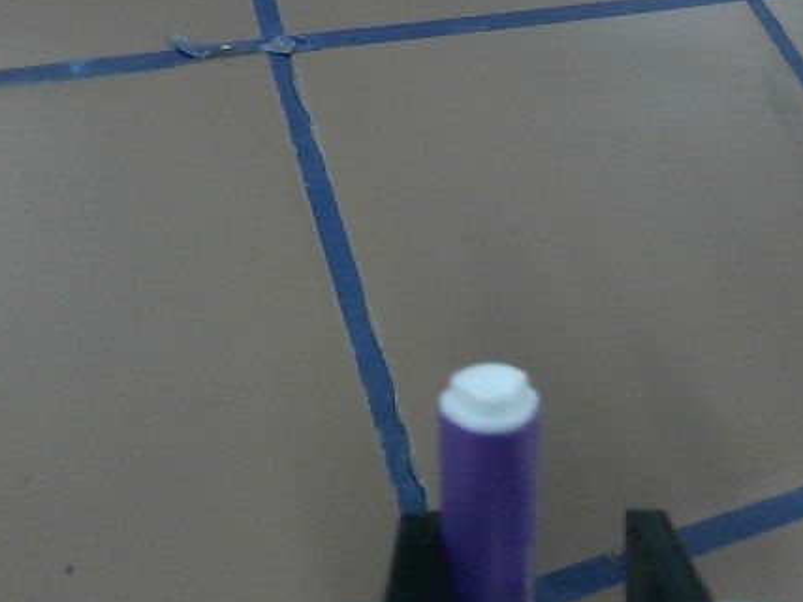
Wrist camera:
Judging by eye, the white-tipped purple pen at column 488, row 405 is 5.1 inches from the camera.
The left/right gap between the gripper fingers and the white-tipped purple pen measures 0.4 inches to the left.
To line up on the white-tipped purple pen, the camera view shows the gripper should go up.
